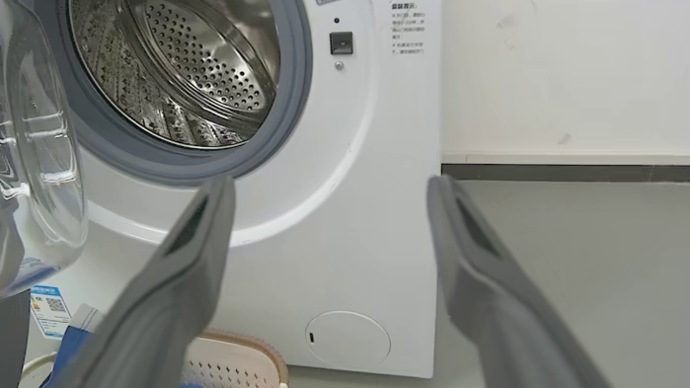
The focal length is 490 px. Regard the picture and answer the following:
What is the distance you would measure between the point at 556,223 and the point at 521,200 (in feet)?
0.325

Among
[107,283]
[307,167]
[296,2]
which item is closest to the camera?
[296,2]

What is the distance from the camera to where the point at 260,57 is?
0.879 m

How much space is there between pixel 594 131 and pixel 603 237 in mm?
249

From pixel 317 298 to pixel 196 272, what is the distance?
556 mm

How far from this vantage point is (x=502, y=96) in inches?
41.93

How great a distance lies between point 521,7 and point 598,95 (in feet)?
0.832

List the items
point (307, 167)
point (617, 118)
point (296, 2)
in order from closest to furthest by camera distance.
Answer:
point (296, 2) → point (307, 167) → point (617, 118)

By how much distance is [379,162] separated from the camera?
0.514 m

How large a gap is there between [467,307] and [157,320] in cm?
5.2

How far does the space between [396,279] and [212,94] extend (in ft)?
1.784

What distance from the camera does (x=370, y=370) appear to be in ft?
2.264

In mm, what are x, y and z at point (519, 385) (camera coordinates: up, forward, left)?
(-27, 71, -24)

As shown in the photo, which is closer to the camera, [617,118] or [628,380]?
[628,380]

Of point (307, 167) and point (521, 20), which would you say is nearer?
point (307, 167)

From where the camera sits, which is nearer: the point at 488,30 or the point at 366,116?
the point at 366,116

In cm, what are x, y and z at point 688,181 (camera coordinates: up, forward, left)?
(3.0, 110.2, -76.1)

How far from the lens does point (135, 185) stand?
601mm

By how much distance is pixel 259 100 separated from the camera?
91.8 cm

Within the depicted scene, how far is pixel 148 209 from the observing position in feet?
2.019

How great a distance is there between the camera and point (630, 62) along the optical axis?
99.4 centimetres

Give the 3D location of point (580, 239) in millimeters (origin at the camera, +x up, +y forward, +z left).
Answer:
(-85, 965, -453)

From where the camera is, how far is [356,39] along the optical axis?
0.468 metres
